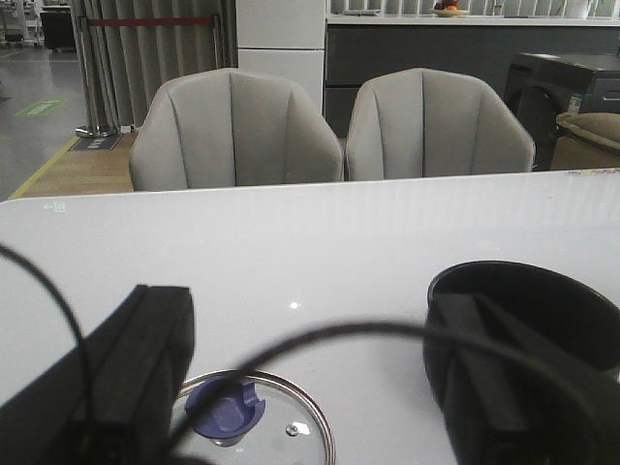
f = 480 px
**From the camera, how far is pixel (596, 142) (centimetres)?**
168.5 cm

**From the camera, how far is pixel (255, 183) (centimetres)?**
116.7 cm

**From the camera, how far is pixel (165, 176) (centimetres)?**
103.5 cm

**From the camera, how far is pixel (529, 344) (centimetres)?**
10.7 cm

